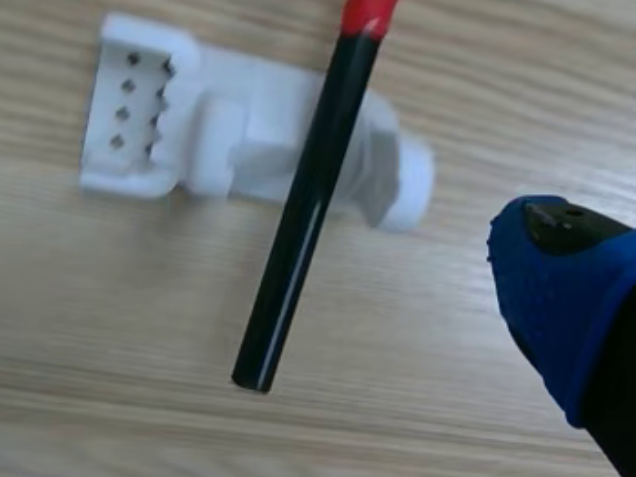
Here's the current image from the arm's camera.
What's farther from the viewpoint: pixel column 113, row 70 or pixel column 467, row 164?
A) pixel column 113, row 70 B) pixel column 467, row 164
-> B
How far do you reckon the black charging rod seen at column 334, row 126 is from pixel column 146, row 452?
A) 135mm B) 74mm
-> A
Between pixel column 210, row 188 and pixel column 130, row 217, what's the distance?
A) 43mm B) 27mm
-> A
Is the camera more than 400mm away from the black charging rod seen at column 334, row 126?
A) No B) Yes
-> A
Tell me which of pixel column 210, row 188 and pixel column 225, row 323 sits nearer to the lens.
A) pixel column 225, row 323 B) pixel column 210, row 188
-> B
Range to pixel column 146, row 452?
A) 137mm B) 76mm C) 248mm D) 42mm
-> C
